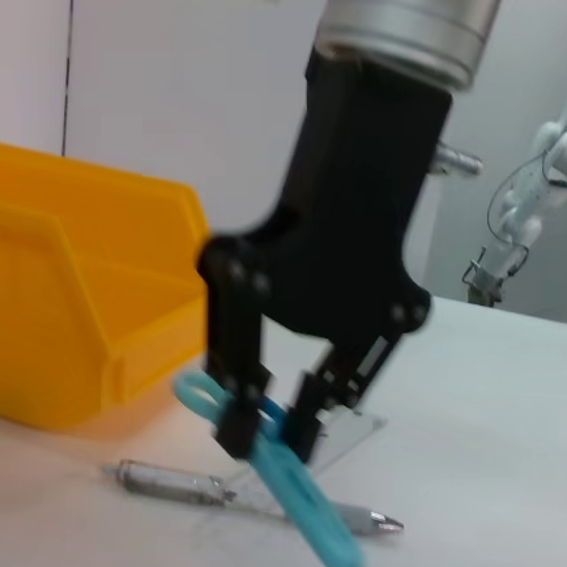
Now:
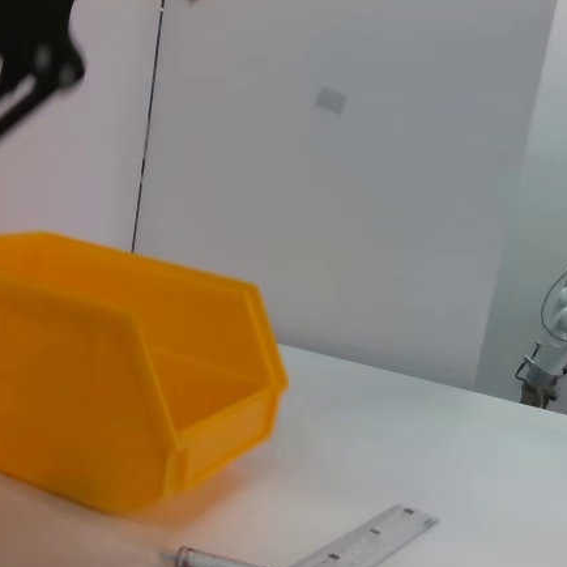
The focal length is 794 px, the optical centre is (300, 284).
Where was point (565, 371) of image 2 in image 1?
[509, 274]
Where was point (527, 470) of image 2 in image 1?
[475, 368]
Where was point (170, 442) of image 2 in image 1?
[104, 353]
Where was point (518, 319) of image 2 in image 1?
[464, 223]
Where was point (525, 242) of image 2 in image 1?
[471, 145]
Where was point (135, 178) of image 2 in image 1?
[60, 79]
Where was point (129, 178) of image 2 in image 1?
[54, 79]
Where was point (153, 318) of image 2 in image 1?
[83, 225]
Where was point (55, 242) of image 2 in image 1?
out of view
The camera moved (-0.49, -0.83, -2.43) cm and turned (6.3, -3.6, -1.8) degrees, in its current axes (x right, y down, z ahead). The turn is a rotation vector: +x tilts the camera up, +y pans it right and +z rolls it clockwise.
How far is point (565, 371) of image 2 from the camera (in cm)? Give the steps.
In image 1: (509, 274)
Lens distortion: small
Corrected for the turn = (509, 274) rotated by (-6.3, 3.6, 1.8) degrees = (563, 370)
Shift in x = 563 - 565 = -2 px, too small to triangulate
Depth: about 190.8 cm
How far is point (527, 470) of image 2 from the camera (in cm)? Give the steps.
In image 1: (475, 368)
Lens distortion: small
Corrected for the turn = (475, 368) rotated by (-6.3, 3.6, 1.8) degrees = (528, 466)
Shift in y = 466 - 470 = -4 px, too small to triangulate
Depth: about 60.6 cm
